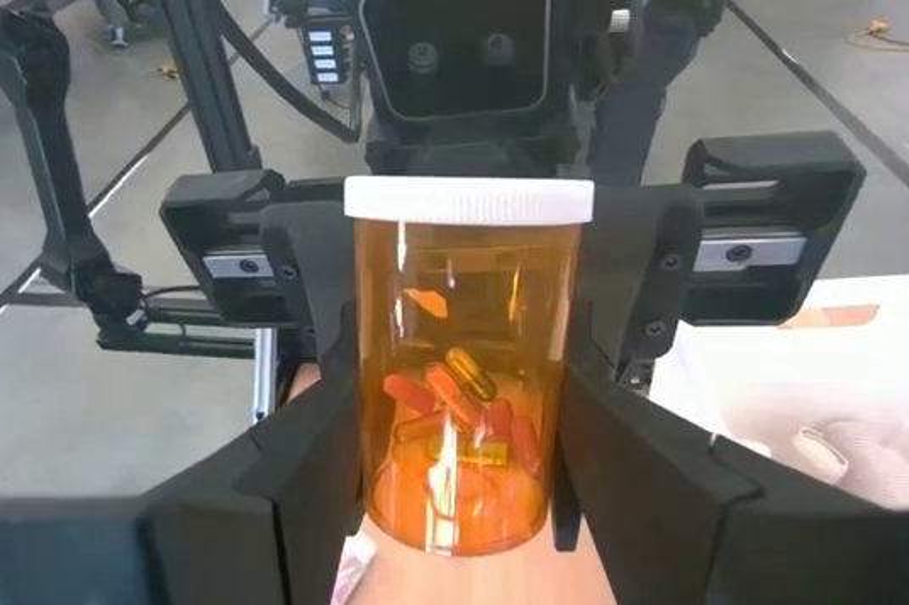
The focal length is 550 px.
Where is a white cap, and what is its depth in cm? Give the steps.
Location: (472, 202)
Edge pixels: (344, 199), (592, 204)
Apparent span = √((592 − 344)² + (204 − 199)²) = 248 px
Actual span ≈ 4.2 cm
Depth = focal length × actual span / apparent span = 550 × 4.2 / 248 = 9.3 cm
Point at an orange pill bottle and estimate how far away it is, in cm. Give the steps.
Location: (465, 239)
Edge pixels: (461, 555), (469, 179)
Apparent span = √((469 − 461)² + (555 − 179)²) = 376 px
Actual span ≈ 6.4 cm
Depth = focal length × actual span / apparent span = 550 × 6.4 / 376 = 9.4 cm
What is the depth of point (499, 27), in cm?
13.6
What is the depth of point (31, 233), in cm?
243.5
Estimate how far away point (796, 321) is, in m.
0.456
